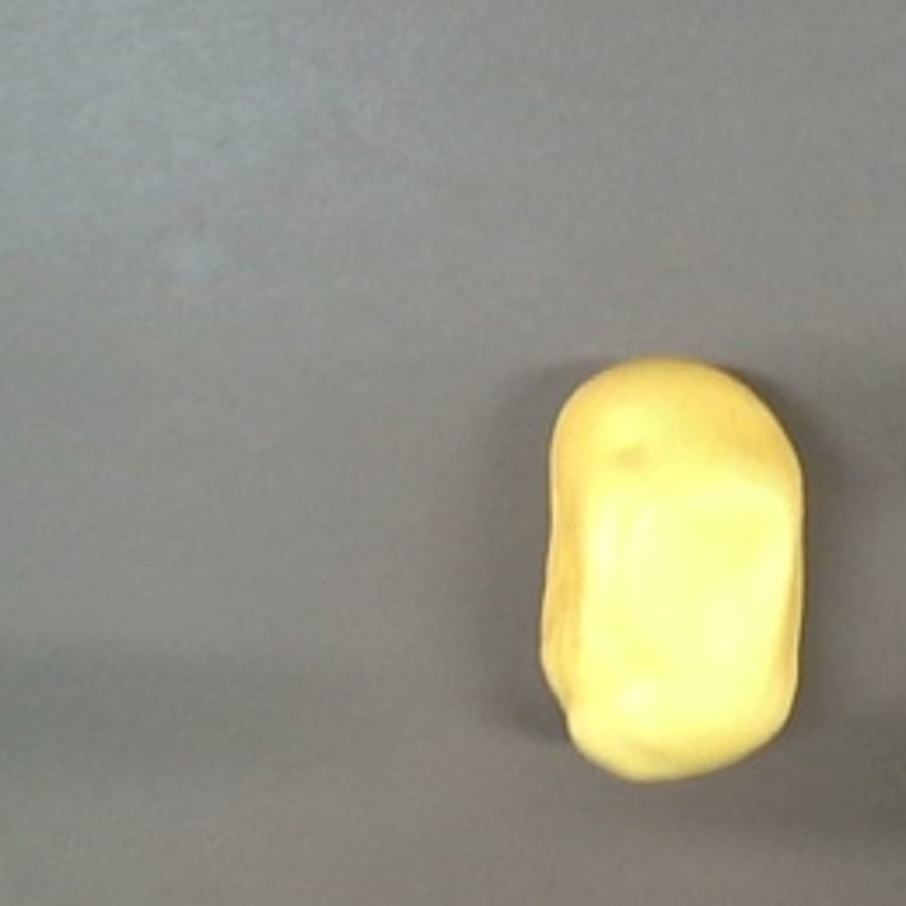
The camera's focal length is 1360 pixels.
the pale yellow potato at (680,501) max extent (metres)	0.086
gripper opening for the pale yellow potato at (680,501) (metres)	0.052
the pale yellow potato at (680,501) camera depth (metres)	0.267
